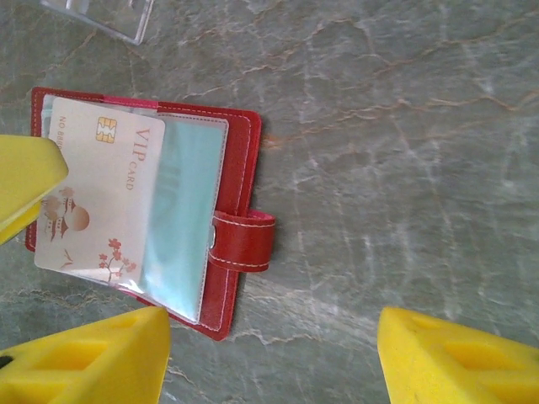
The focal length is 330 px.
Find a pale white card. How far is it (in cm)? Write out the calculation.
Location: (93, 222)
Edge pixels: (82, 276), (110, 108)
Apparent span = sqrt((110 - 82)^2 + (276 - 108)^2) = 170 px
Physical span: about 8.7 cm
Distance from the camera = focal length * physical span / apparent span = 330 * 8.7 / 170 = 16.9 cm
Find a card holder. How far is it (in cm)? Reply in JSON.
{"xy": [242, 231], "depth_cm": 13.1}
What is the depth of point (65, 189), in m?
0.161
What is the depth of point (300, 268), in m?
0.136
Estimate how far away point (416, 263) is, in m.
0.116
